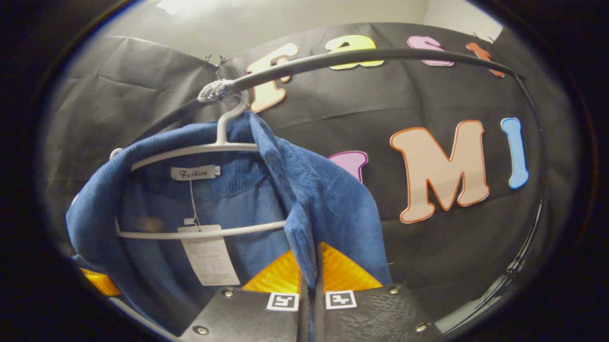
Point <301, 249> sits 0.103 m from the camera.
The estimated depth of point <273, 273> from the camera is 0.091 m.
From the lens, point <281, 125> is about 0.586 m away.
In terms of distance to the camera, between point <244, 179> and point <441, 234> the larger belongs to point <441, 234>.
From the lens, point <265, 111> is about 0.620 m away.
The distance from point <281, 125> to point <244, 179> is 0.453 m.
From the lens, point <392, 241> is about 0.436 m away.
